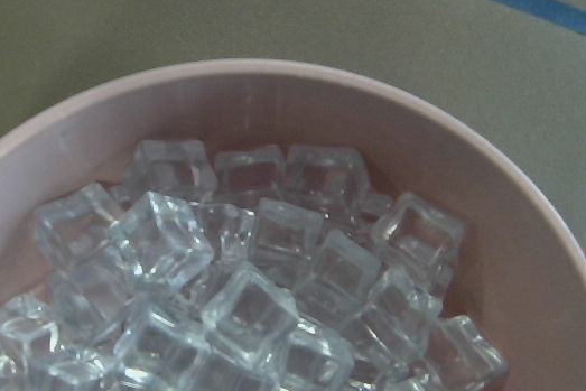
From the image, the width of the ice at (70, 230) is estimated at 0.028 meters.
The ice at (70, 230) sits 0.166 meters from the camera.
